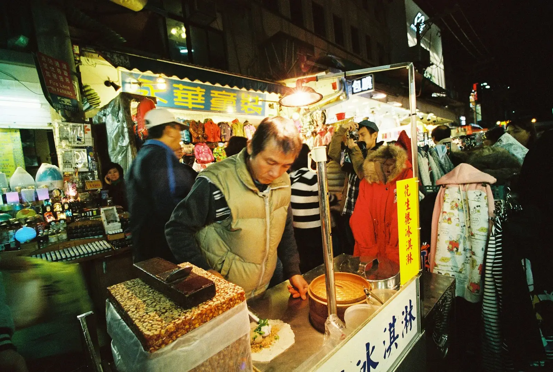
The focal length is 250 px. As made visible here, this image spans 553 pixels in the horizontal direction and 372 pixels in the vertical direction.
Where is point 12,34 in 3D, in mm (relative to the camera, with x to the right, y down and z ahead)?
(-5195, -2987, 4840)

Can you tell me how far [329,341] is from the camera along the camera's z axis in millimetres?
1027

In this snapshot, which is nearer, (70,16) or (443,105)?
(70,16)

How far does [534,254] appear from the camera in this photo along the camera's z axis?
2.45m

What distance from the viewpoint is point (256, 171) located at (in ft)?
5.86

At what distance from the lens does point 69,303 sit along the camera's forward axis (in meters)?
1.27

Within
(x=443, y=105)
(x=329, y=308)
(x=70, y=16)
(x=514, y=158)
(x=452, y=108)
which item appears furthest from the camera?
(x=452, y=108)

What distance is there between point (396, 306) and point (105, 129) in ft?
18.8

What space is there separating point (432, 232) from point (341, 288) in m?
2.48

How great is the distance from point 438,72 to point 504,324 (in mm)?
26449

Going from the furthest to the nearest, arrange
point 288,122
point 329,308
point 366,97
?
point 366,97, point 288,122, point 329,308

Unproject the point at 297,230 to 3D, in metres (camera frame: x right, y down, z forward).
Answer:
(0.30, 0.63, 3.44)

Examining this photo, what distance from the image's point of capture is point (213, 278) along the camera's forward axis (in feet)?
2.64

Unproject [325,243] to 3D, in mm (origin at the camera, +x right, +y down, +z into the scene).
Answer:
(211, 247, 1060)

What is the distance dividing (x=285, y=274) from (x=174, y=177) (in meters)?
1.49

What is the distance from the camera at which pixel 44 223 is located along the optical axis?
12.6ft

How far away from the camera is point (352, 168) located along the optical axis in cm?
394

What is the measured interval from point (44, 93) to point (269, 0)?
10.2 metres

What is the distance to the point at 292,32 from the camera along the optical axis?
1174cm

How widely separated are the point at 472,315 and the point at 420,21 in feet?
73.7

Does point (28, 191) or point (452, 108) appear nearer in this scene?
point (28, 191)

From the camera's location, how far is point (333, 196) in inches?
161

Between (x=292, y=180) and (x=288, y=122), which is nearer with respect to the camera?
(x=288, y=122)
